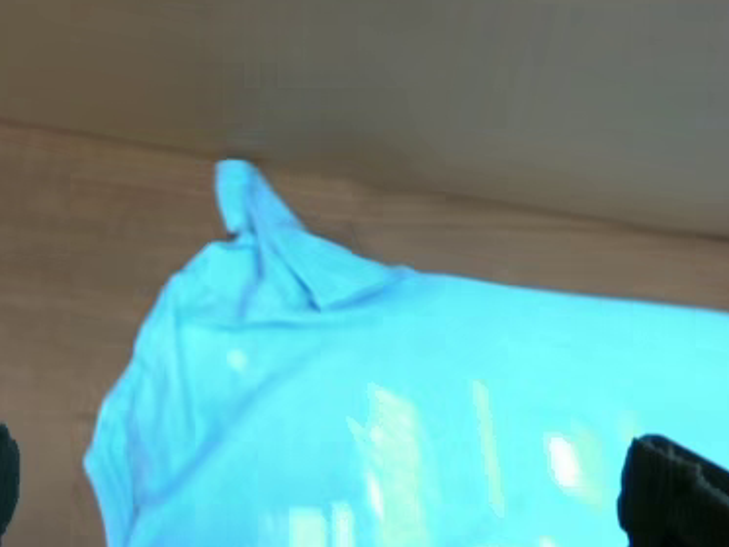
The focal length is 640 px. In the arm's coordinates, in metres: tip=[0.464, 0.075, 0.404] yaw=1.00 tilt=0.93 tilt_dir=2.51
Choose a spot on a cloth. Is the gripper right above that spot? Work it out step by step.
Cloth: pixel (370, 424)
Going straight down, the gripper lands at: (272, 531)
Offset right in the image ≈ 0.074 m
Offset up in the image ≈ 0.079 m
Image right, in the arm's axes = (cos(yaw), sin(yaw)) = (cos(1.00), sin(1.00)) = (0.540, 0.841)
Image up, in the arm's axes = (-sin(yaw), cos(yaw)) = (-0.841, 0.540)
Move = offset right × image right + offset up × image up = 0.074 × (0.540, 0.841) + 0.079 × (-0.841, 0.540) = (-0.026, 0.105) m
Goal = tip + move = (0.464, 0.075) + (-0.026, 0.105) = (0.438, 0.180) m
Length of the move = √((-0.026)² + 0.105²) = 0.108 m
Lined up (within 0.02 m)? 0.108 ≥ 0.02, so no
